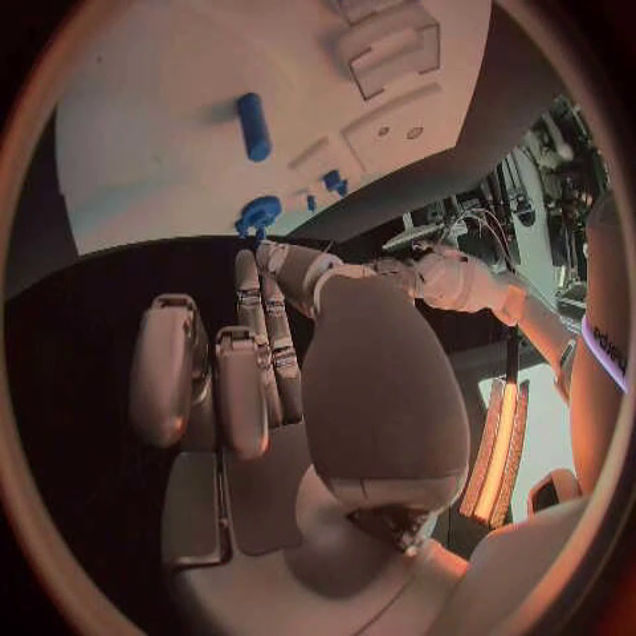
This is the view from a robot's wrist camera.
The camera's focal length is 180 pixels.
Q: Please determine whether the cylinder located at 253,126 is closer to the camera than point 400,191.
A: yes
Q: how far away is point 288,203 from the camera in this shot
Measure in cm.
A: I'd estimate 26.4 cm.
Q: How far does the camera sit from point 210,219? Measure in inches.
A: The depth is 8.1 in.
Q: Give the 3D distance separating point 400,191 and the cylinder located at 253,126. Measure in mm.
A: About 398 mm.
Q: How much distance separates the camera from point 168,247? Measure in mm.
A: I'd estimate 192 mm.
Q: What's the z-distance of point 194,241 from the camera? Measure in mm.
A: About 226 mm.
